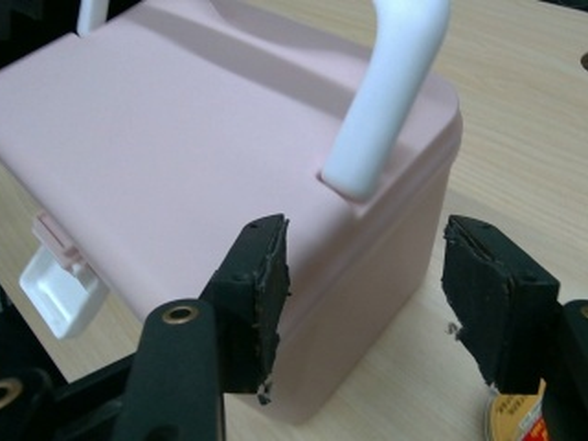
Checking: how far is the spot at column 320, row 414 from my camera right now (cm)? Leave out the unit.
23.5
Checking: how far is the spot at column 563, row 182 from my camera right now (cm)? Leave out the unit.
29.6
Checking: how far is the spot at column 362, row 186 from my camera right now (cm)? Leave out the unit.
14.8
